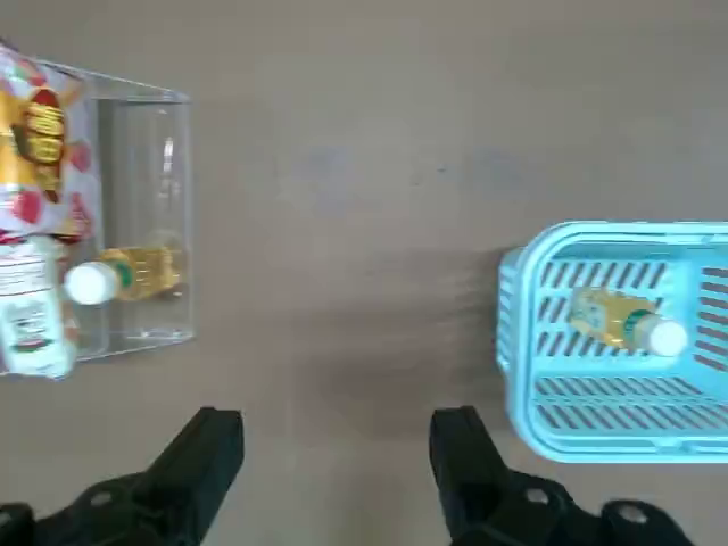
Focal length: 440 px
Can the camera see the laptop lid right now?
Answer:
No
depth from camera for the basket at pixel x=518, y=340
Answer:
About 412 mm
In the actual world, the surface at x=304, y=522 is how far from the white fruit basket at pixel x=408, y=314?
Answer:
Not found
